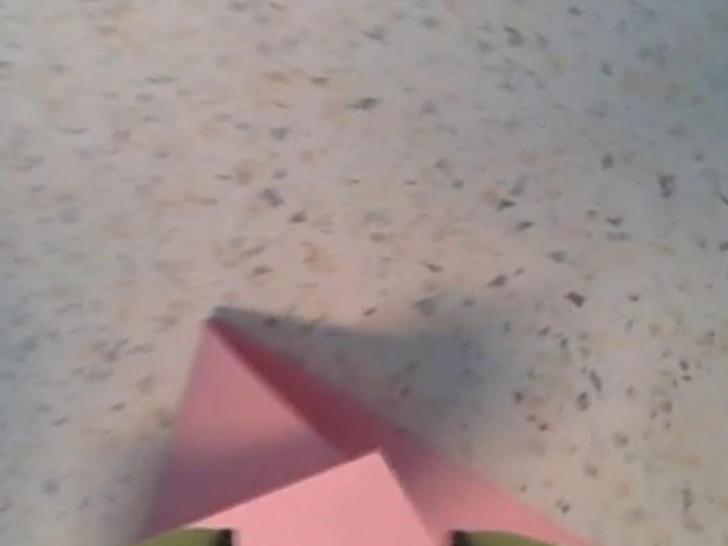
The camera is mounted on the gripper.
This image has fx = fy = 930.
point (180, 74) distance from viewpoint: 0.196 m
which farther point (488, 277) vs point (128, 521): Point (128, 521)
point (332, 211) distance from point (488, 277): 0.034 m
